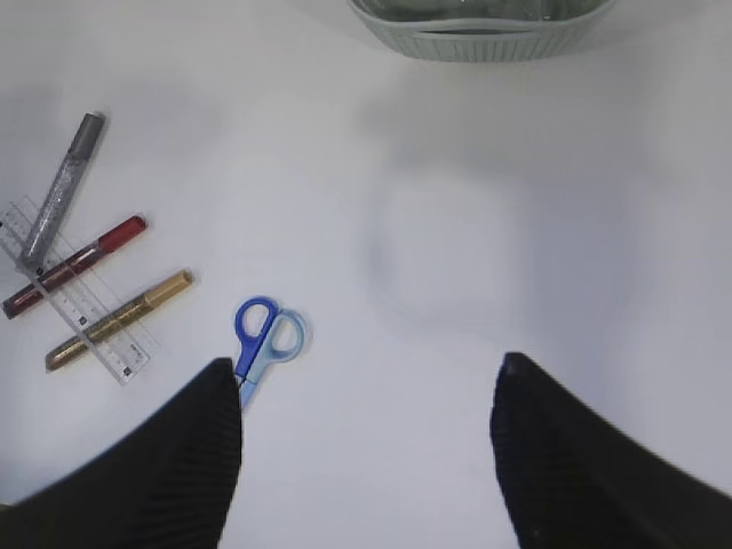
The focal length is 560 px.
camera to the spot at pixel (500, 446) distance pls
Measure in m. 0.11 meters
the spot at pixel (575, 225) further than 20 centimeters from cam yes
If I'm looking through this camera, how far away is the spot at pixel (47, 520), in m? 0.07 meters
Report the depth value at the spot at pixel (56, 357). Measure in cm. 42 centimeters
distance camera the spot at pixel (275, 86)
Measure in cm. 40 centimeters
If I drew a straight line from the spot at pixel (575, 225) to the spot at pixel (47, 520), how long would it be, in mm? 340 millimeters
